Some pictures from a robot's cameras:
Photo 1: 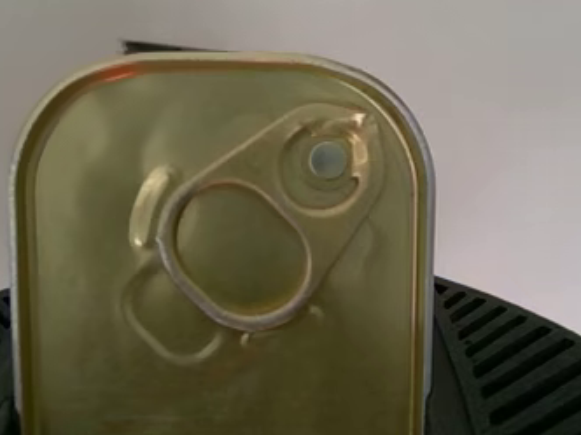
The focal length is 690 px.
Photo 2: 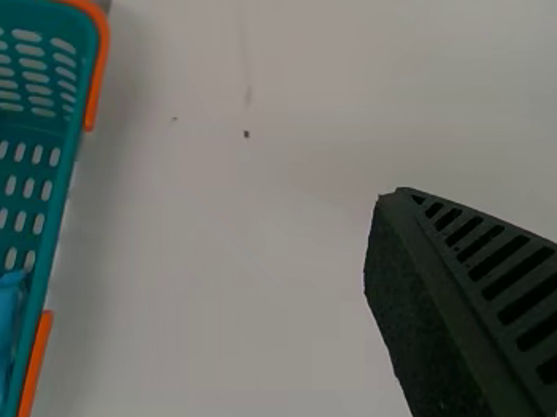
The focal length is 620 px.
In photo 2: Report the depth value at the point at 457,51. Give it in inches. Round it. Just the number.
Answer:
22
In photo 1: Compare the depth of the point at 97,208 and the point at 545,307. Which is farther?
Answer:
point at 545,307
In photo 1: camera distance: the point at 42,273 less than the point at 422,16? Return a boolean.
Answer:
true
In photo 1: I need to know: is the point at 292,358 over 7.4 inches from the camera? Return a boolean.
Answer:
false
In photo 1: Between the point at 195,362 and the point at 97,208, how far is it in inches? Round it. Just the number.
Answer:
1
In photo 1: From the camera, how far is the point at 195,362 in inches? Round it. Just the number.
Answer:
4
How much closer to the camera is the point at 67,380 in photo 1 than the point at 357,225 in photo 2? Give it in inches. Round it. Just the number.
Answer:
15
